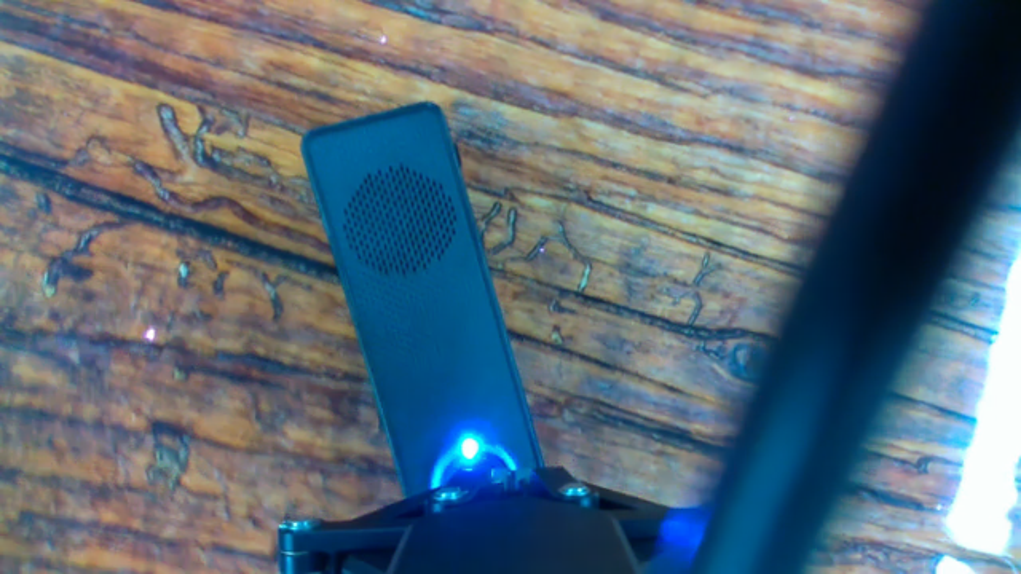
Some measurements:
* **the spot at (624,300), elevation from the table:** 0.000 m
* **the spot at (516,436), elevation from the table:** 0.056 m
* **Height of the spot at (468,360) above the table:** 0.056 m
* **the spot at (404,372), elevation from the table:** 0.057 m
